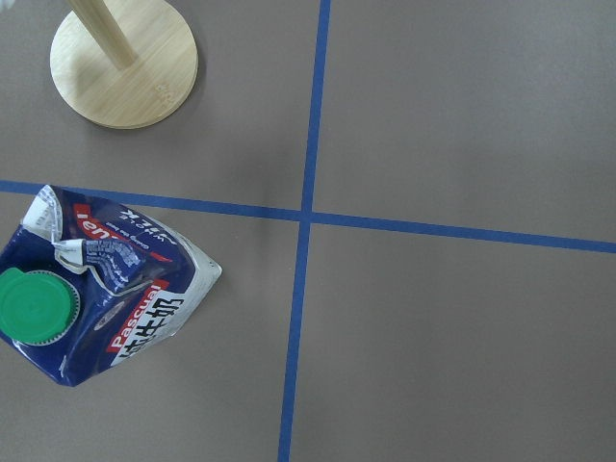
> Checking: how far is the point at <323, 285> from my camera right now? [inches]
About 15.7 inches
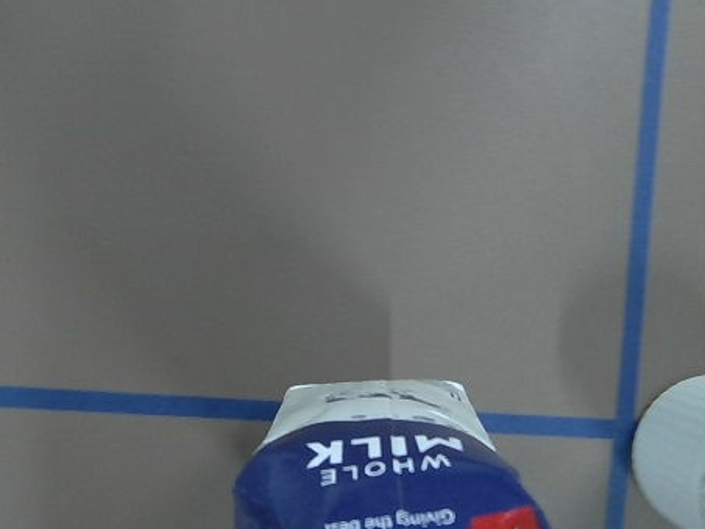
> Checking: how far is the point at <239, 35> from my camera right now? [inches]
About 13.4 inches
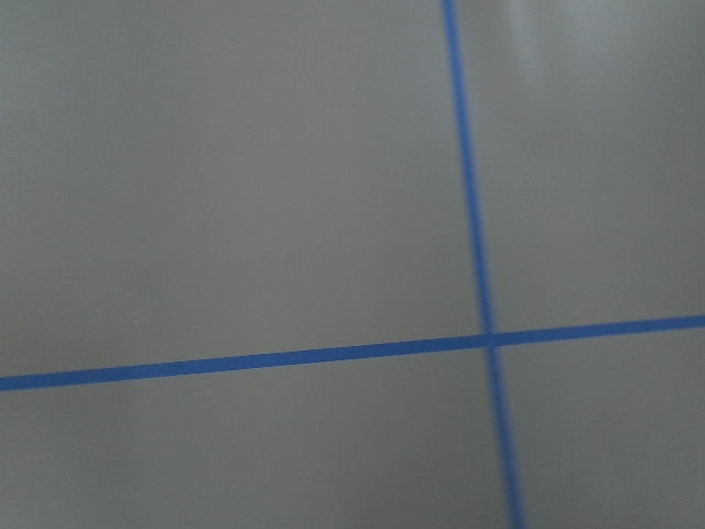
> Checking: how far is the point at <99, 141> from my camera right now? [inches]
About 15.0 inches
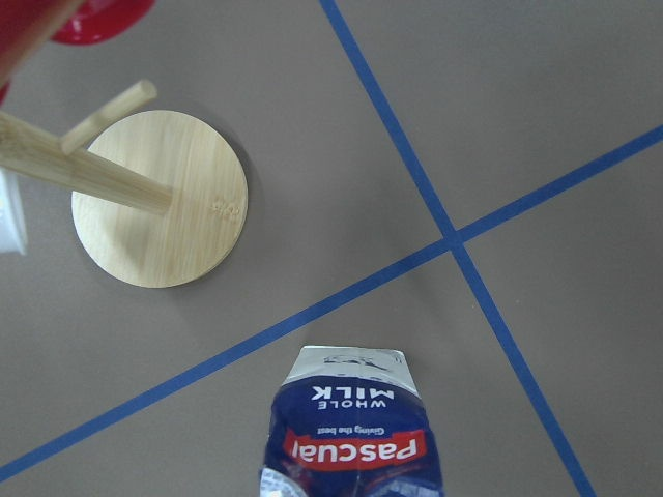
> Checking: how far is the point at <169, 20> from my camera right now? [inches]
About 14.1 inches
